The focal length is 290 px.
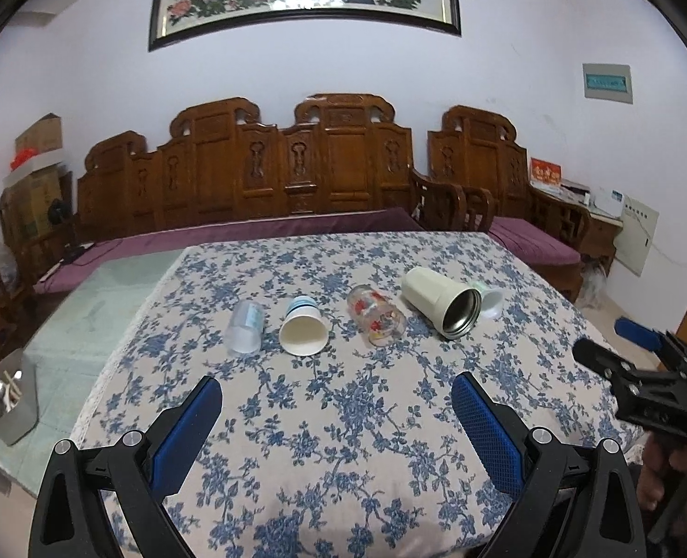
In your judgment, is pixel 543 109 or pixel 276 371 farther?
pixel 543 109

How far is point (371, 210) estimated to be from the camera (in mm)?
1472

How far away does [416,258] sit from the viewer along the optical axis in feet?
2.340

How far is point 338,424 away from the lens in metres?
0.310

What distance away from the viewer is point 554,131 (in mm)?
1374

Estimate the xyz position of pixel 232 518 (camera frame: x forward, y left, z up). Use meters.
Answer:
(0.195, 0.111, -0.237)

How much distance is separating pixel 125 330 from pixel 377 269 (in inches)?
22.54

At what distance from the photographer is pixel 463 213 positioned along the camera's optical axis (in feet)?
3.090

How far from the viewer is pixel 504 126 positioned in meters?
1.380

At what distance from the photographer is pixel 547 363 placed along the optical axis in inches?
14.87

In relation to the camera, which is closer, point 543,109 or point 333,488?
point 333,488

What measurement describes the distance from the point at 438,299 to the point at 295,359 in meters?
0.237

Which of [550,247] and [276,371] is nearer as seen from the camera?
[276,371]

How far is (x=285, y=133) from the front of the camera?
4.359 ft

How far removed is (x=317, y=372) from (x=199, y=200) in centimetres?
134.4

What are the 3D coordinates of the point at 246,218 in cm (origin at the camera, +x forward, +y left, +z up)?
(142.2, 50.4, 32.3)

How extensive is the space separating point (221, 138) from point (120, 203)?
0.745 m
